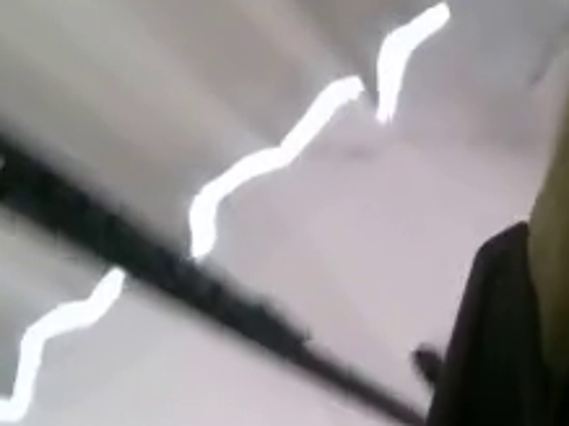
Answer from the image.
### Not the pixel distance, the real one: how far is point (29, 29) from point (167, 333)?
Approx. 0.5 m.

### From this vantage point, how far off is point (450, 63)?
Approx. 1.4 m.

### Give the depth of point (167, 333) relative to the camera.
Approx. 1.4 m.

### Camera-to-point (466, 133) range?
Approx. 1.3 m.

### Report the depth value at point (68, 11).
Approx. 1.2 m.

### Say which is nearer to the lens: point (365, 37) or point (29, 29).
Point (29, 29).

